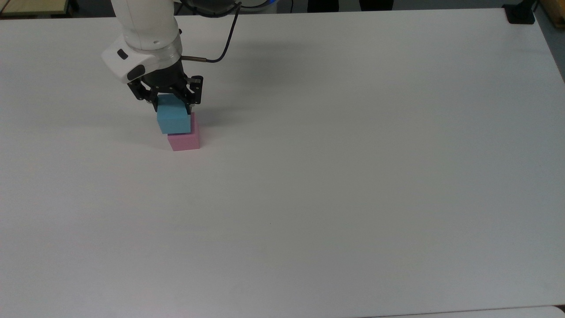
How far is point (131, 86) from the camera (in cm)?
75.4
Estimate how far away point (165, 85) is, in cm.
71.2
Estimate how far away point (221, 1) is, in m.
0.621
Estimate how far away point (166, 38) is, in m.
0.617
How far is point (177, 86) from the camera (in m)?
0.752
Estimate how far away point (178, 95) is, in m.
0.769
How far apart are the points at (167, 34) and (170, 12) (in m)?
0.038
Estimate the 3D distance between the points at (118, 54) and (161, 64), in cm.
6.6
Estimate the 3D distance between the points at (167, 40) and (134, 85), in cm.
17.2
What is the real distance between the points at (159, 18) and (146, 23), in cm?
1.9
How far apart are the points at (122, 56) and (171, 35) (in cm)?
8.8
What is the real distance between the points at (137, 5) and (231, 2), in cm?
15.5
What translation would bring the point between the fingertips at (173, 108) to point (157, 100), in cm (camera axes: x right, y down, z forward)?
-2.8, -1.4, -1.7
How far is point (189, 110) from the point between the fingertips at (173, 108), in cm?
3.7
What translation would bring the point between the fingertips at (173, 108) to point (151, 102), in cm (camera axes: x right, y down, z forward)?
-3.6, -1.0, -3.1
